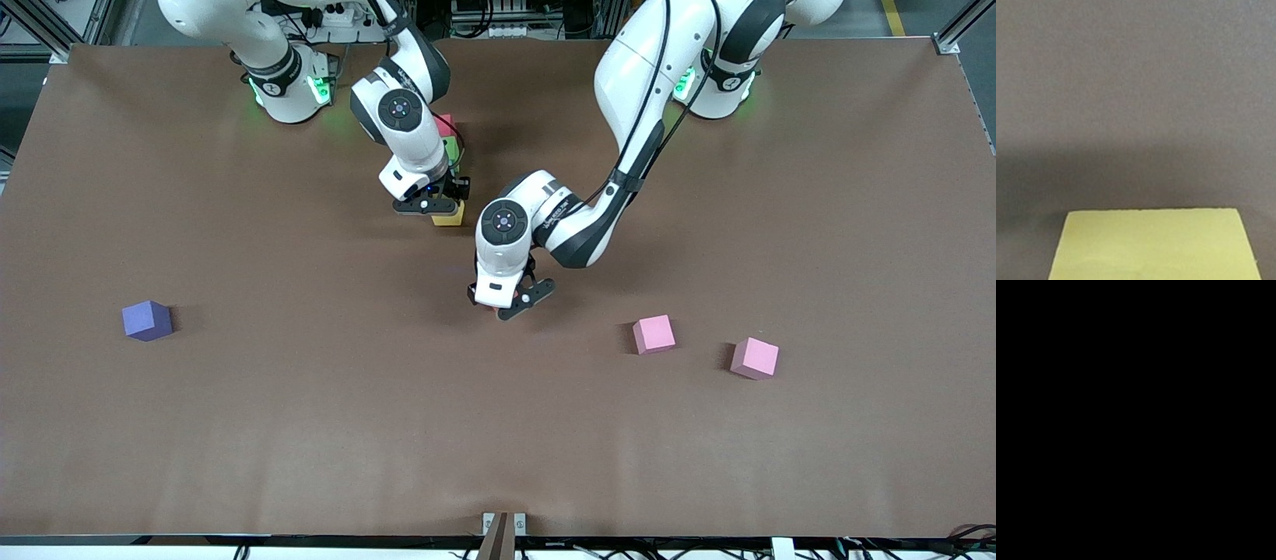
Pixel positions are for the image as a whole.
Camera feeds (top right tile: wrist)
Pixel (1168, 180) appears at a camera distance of 7.3 inches.
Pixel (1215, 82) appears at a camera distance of 7.0 inches.
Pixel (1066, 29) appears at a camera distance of 7.3 inches.
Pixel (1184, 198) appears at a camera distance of 7.4 inches.
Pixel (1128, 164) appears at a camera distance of 7.4 inches.
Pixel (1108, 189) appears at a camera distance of 7.5 inches.
